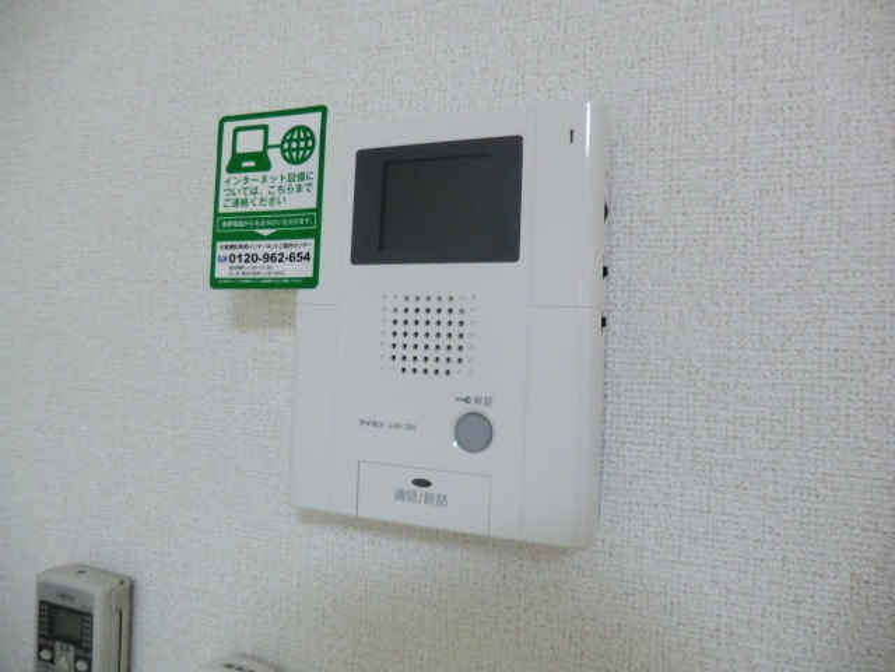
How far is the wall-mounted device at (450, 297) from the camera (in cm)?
33.7
